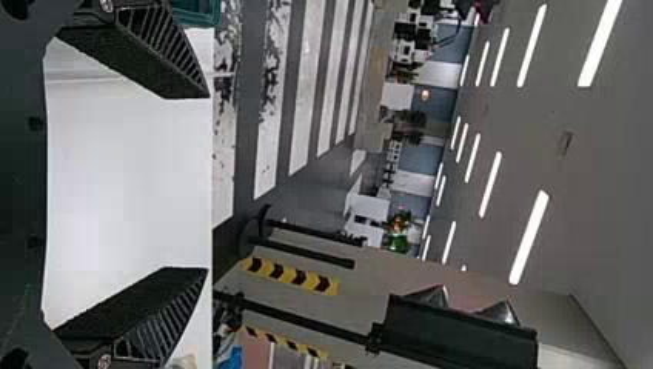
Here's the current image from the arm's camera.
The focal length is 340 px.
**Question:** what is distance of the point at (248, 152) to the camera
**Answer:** 2.44 m.

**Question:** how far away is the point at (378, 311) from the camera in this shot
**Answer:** 2.52 m.

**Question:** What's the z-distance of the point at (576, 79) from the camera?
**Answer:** 3.64 m.

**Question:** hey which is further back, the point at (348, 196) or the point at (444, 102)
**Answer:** The point at (444, 102).

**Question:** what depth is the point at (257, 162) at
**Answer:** 2.63 m.

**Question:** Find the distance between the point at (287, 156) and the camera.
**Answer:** 3.23 m.

